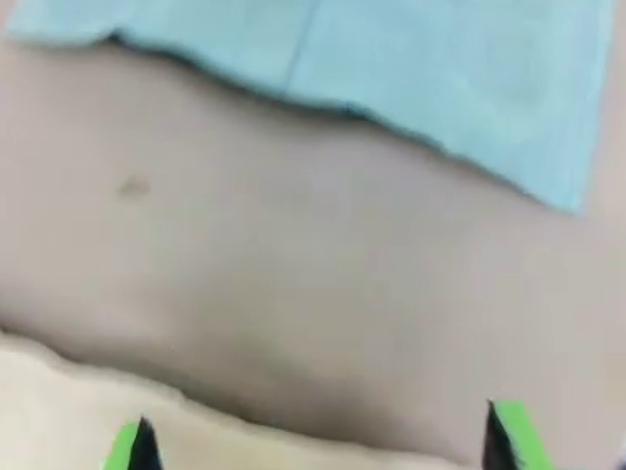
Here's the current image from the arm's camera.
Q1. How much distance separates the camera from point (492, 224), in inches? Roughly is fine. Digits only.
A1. 14

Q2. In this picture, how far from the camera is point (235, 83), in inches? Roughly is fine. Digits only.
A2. 13

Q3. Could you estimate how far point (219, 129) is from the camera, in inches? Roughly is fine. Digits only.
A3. 13

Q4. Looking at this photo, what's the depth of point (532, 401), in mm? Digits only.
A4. 356

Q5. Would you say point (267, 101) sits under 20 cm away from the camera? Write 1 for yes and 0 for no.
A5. 0

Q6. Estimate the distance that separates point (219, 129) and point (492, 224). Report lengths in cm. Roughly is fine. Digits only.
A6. 17

